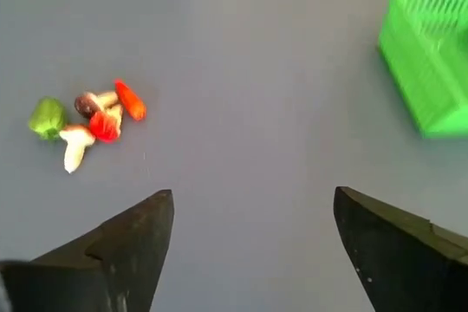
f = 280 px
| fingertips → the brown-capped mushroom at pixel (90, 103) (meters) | 0.191 |
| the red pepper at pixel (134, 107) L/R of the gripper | left |
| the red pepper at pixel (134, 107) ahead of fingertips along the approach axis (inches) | 6.0 |
